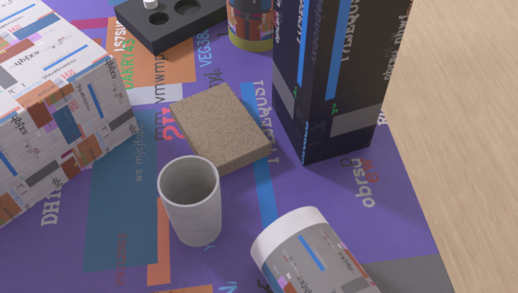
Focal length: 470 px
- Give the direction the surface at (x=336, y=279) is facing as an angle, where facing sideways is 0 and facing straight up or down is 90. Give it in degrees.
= 87
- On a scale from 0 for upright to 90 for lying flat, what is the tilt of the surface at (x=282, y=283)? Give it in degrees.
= 30
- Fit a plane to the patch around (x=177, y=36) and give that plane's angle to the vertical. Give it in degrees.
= 0
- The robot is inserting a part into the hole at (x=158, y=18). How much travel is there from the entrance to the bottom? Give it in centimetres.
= 1.1
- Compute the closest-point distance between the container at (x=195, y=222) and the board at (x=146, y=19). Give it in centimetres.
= 18.9
